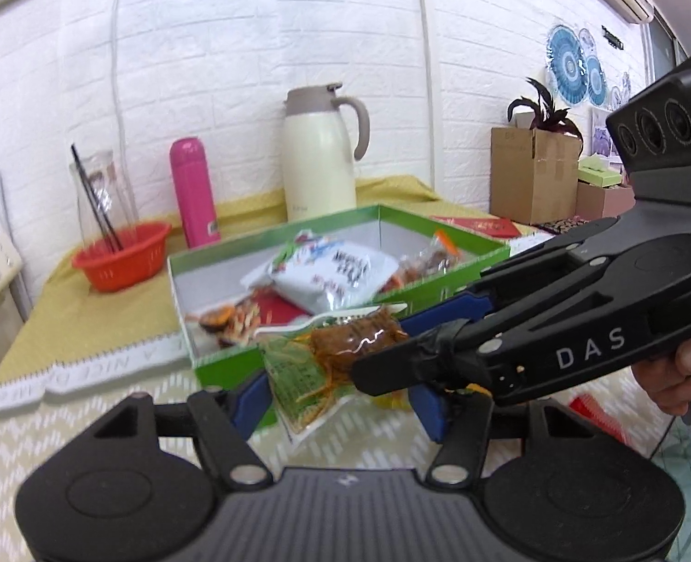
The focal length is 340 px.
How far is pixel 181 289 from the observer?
13.75 inches

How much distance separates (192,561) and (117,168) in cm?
66.9

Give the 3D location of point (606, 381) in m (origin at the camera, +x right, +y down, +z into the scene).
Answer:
(0.211, 0.079, 0.208)

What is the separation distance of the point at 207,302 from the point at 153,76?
0.45 meters

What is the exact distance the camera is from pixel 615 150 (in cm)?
113.9

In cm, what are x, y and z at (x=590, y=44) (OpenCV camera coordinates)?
(99.3, -98.2, 87.0)

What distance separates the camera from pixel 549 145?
2.381ft

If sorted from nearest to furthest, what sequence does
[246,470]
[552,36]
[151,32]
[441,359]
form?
[246,470]
[441,359]
[151,32]
[552,36]

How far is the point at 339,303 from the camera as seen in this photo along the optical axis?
22.9 cm

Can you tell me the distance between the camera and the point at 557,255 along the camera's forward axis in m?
0.14

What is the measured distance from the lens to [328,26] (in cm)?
56.4

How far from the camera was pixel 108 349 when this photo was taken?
303 millimetres

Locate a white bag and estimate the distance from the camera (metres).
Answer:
(336, 275), 0.243 metres

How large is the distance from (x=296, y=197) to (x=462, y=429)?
560 mm

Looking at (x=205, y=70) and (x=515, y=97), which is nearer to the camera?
(x=205, y=70)

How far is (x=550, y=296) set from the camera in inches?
3.75

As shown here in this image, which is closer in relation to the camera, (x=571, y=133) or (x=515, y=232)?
(x=515, y=232)

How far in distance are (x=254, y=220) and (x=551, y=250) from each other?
0.58 m
